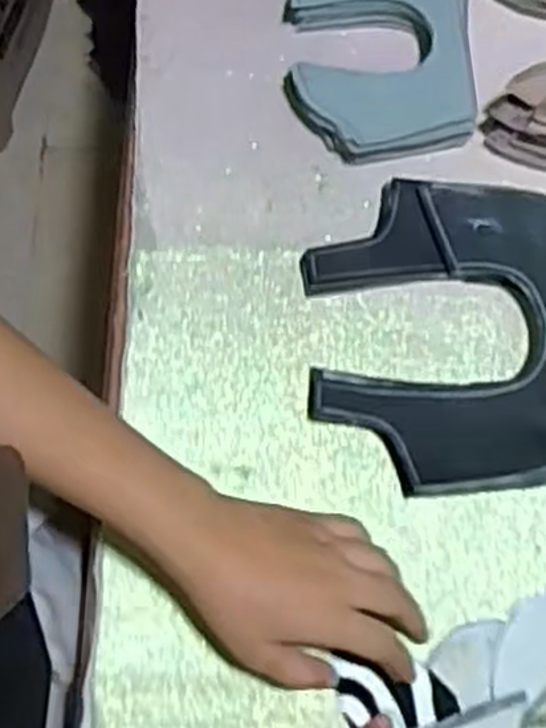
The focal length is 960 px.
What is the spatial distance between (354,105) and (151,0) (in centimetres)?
17.3

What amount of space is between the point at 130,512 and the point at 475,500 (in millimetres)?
221

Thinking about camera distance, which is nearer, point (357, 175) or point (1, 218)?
point (357, 175)

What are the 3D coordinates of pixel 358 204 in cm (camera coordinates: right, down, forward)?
(5.6, -10.5, 62.3)

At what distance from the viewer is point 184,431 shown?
0.584 metres

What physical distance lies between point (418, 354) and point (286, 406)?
0.088 m

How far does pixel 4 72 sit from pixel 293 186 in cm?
80.5

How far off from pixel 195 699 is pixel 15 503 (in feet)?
0.663

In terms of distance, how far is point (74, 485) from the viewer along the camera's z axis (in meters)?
0.459

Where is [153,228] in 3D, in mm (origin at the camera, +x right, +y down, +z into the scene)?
(-77, -87, 610)

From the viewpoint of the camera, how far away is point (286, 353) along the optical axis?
601mm

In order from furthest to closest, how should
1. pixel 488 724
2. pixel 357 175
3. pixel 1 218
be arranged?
pixel 1 218 > pixel 357 175 > pixel 488 724

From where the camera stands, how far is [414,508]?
1.920ft

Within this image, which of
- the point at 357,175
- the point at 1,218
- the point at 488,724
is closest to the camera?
the point at 488,724

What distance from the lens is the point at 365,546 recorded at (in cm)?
53.4

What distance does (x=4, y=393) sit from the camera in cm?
43.7

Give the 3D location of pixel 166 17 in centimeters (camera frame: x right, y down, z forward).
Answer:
(-7.5, -24.4, 64.8)

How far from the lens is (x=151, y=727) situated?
548mm

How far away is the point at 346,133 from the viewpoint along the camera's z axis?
601 mm

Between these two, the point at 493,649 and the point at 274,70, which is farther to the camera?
the point at 274,70

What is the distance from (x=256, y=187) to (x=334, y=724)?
0.318 m

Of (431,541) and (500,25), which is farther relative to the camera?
(500,25)

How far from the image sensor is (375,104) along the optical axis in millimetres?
605
